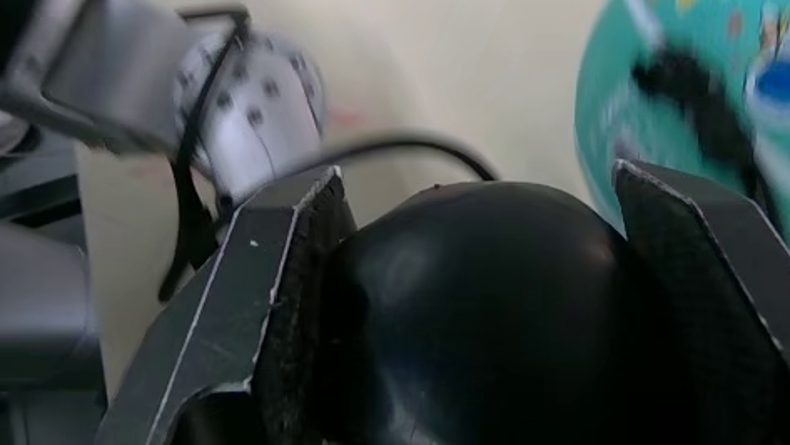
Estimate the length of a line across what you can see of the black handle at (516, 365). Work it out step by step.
Physical span ≈ 4.1 cm
Opposite edges: (323, 370), (672, 361)
Apparent span = √((672 − 323)² + (370 − 361)²) = 349 px
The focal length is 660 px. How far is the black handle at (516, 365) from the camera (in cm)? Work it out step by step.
Depth = focal length × physical span / apparent span = 660 × 4.1 / 349 = 7.8 cm
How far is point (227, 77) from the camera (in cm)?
24.5
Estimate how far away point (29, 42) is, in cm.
23.3
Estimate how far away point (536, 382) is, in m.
0.069
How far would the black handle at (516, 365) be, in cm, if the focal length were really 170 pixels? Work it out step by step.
Depth = focal length × physical span / apparent span = 170 × 4.1 / 349 = 2.0 cm
